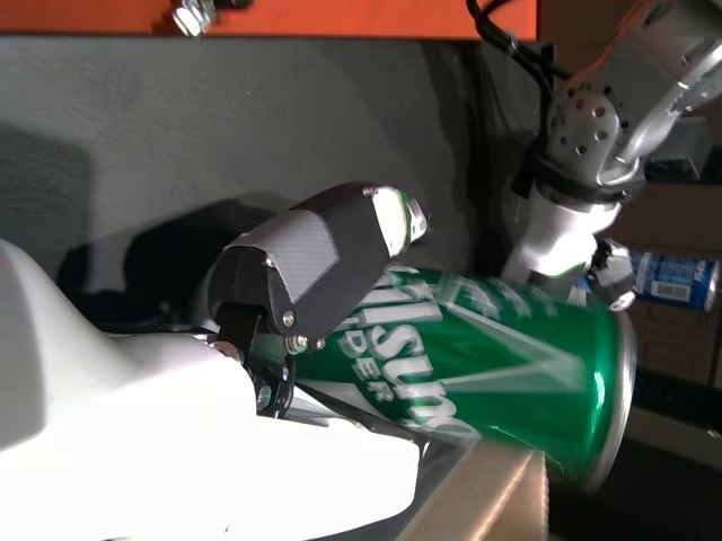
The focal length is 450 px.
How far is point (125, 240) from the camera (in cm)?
14.8
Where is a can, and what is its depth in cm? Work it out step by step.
Pixel: (672, 281)
Edge pixels: (670, 304), (676, 256)
Apparent span = sqrt((676 - 670)**2 + (304 - 256)**2) = 48 px
Real span ~ 5.1 cm
Distance = focal length * real span / apparent span = 450 * 5.1 / 48 = 47.8 cm
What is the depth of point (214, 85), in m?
0.162
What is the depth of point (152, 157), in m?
0.150
